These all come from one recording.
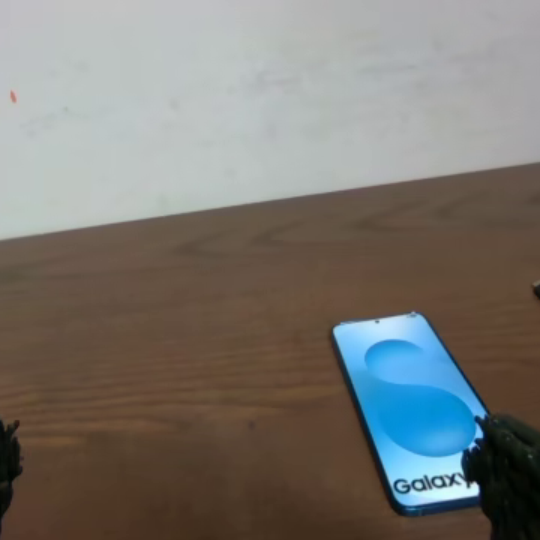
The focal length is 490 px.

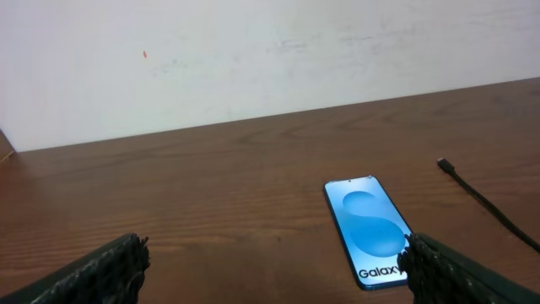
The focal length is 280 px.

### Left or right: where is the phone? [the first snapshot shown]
right

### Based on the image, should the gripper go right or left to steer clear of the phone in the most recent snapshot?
left

